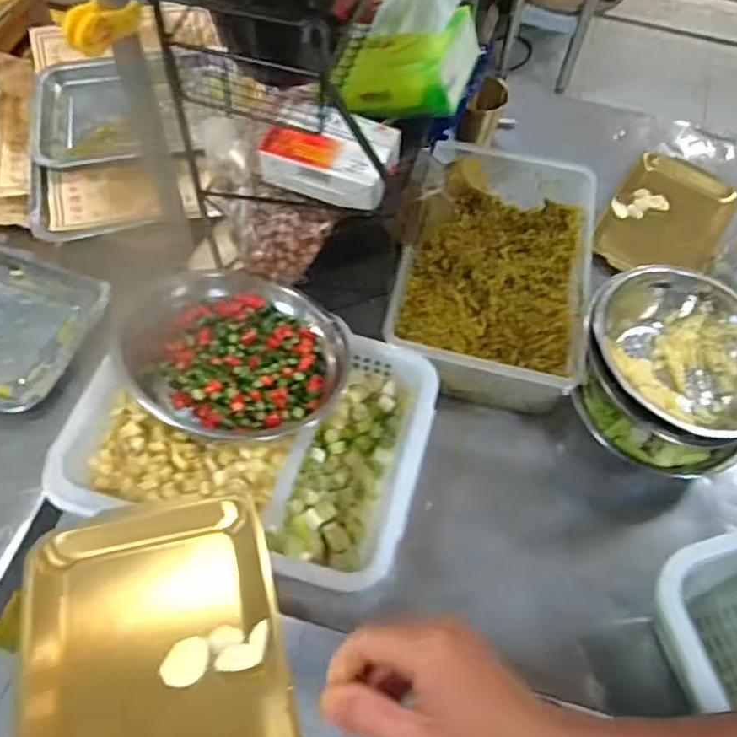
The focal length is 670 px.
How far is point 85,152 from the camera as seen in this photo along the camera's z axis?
82.0 centimetres

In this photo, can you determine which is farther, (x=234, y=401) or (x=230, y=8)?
(x=234, y=401)

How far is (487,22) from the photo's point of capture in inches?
78.11

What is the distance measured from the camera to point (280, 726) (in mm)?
365

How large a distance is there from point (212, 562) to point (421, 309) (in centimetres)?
39.3

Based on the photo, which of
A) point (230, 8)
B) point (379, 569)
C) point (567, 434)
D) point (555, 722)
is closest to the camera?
point (555, 722)

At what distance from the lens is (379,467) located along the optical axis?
65.3 centimetres

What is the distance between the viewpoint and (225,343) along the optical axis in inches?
23.08

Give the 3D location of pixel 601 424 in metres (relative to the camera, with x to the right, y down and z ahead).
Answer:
(0.227, 0.054, 0.651)

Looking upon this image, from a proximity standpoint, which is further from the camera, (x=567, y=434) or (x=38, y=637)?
(x=567, y=434)

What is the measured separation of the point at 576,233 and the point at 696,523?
33.4 cm

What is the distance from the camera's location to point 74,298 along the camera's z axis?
2.502 feet

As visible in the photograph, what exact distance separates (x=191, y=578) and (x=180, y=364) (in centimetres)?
19.9

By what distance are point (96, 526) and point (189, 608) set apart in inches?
3.31

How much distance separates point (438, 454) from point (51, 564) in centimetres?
36.2

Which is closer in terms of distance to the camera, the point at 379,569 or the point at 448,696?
the point at 448,696

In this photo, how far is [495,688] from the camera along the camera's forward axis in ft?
1.098

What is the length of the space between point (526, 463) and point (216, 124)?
0.432 m

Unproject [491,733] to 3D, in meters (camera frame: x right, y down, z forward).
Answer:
(0.058, 0.171, 0.322)

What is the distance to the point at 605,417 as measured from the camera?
65.3 centimetres

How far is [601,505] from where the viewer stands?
65.9 centimetres

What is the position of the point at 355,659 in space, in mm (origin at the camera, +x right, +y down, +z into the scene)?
(-7, 158, 374)

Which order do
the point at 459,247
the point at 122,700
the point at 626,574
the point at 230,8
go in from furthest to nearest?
the point at 459,247, the point at 626,574, the point at 230,8, the point at 122,700
